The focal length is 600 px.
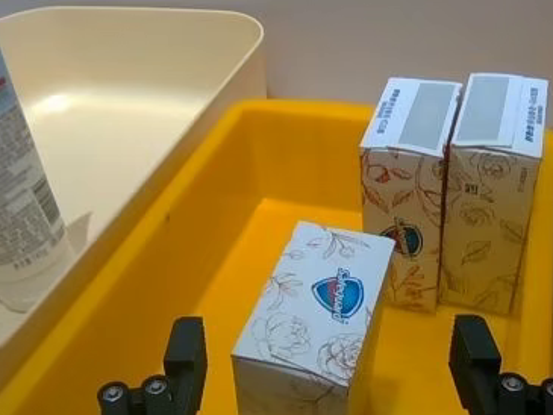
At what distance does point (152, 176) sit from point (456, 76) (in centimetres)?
23.9

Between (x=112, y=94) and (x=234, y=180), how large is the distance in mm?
224

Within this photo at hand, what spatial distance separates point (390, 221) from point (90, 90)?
13.87 inches

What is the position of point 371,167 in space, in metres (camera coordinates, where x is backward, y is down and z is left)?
(-0.251, -0.017, -0.040)

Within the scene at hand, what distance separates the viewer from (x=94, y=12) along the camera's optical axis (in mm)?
489

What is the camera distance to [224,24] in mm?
443

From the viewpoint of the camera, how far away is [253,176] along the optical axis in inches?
14.59

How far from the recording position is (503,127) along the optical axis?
0.240 metres

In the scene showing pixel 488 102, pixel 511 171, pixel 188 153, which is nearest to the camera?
pixel 511 171

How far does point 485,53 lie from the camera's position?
400 millimetres

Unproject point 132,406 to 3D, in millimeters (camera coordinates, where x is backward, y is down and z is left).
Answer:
(-148, 50, 36)

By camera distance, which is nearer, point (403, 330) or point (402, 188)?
point (402, 188)

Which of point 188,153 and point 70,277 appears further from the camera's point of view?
point 188,153

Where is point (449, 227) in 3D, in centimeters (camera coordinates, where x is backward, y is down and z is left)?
(-26.5, 0.9, -7.8)

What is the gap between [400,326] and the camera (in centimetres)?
29.7

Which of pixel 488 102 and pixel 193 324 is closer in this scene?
pixel 193 324

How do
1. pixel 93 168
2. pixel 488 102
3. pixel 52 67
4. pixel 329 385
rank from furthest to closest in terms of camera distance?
pixel 52 67, pixel 93 168, pixel 488 102, pixel 329 385

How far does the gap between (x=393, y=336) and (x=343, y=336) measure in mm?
128

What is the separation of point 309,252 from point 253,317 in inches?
1.27

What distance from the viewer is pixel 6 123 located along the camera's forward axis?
0.970 feet

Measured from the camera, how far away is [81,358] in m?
0.235

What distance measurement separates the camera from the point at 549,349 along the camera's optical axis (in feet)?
0.647

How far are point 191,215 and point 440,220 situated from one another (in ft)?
0.404
